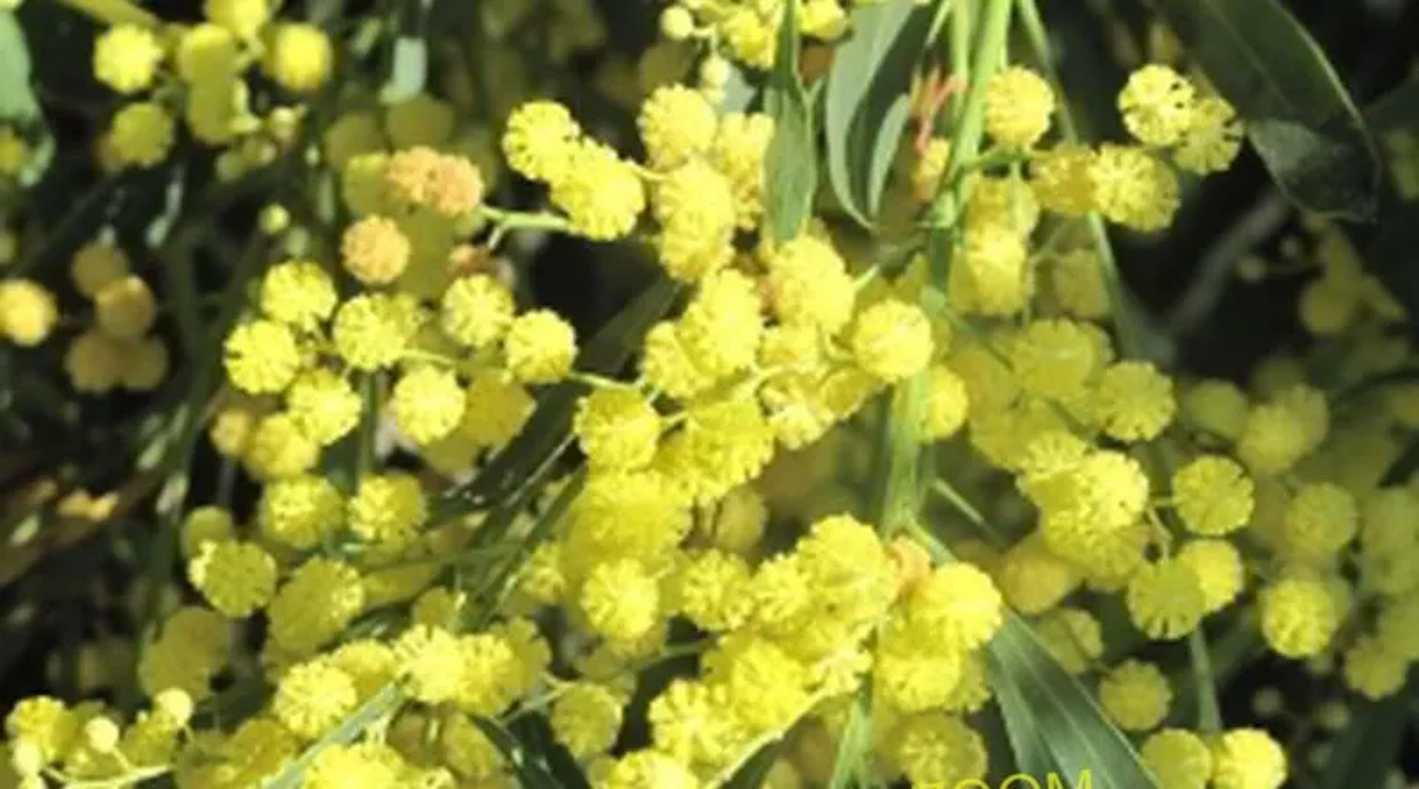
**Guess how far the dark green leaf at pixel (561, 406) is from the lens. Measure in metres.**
Its depth is about 0.47 metres.

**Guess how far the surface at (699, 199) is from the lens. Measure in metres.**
Its depth is about 0.44 metres.

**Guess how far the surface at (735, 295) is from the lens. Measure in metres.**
Its depth is about 0.44 metres.

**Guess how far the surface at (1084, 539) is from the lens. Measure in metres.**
Its depth is about 0.45 metres.

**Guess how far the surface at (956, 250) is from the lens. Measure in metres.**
Its depth is about 0.47 metres.

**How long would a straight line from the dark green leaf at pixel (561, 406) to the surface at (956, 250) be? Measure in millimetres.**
Approximately 42 millimetres.

